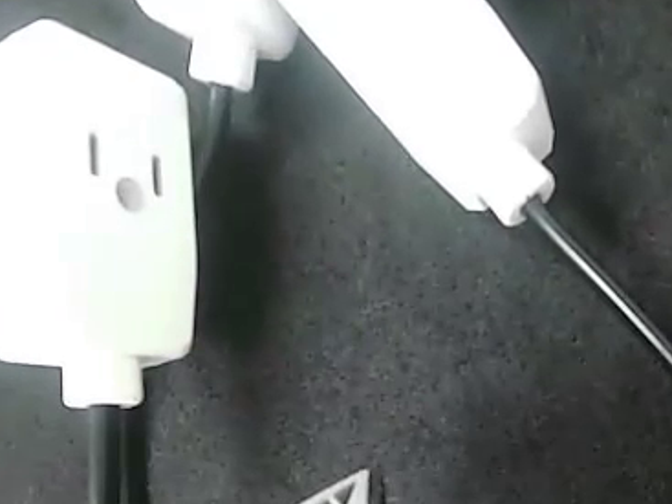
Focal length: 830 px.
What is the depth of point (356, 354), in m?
0.145
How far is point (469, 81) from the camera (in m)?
0.116
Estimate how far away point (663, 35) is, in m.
0.131
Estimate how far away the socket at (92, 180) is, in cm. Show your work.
True span ≈ 5.2 cm
Edges: (4, 361), (147, 68)
Apparent span = √((147 − 4)² + (361 − 68)²) = 326 px
Depth = focal length × true span ÷ apparent span = 830 × 5.2 ÷ 326 = 13.2 cm
